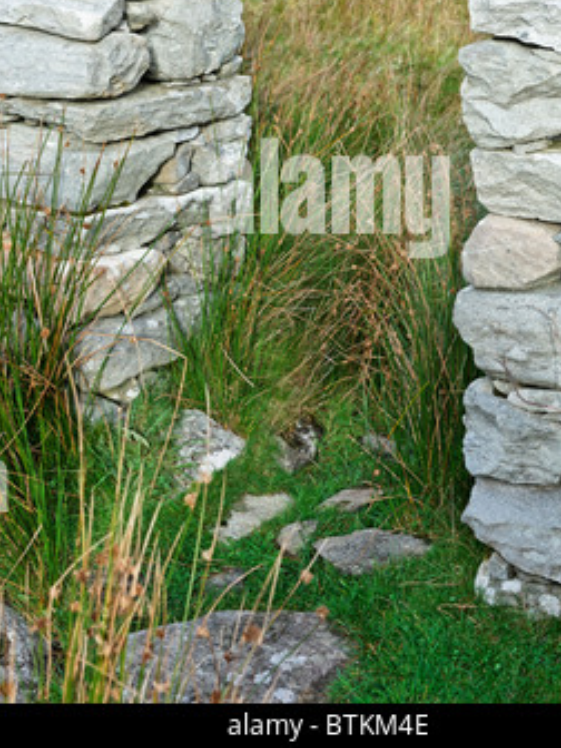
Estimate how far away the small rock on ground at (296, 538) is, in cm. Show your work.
Opposite edges: (316, 520), (283, 552)
True size ≈ 13.4 cm
Size in the image = sqrt((316 - 283)^2 + (552 - 520)^2) = 46 px
Focal length ≈ 1080 px
Distance from the camera = focal length * true size / size in the image = 1080 * 13.4 / 46 = 314.6 cm
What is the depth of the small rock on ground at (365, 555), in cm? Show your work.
Opposite edges: (323, 560), (422, 539)
True size ≈ 28.5 cm
Size in the image = sqrt((422 - 323)^2 + (560 - 539)^2) = 101 px
Distance from the camera = focal length * true size / size in the image = 1080 * 28.5 / 101 = 304.8 cm
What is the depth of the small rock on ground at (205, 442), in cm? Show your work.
Opposite edges: (198, 410), (198, 484)
True size ≈ 23.6 cm
Size in the image = 484 - 410 = 74 px
Distance from the camera = focal length * true size / size in the image = 1080 * 23.6 / 74 = 344.4 cm
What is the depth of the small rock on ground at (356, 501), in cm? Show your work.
Opposite edges: (322, 503), (384, 496)
True size ≈ 19.2 cm
Size in the image = sqrt((384 - 322)^2 + (503 - 496)^2) = 62 px
Distance from the camera = focal length * true size / size in the image = 1080 * 19.2 / 62 = 334.5 cm
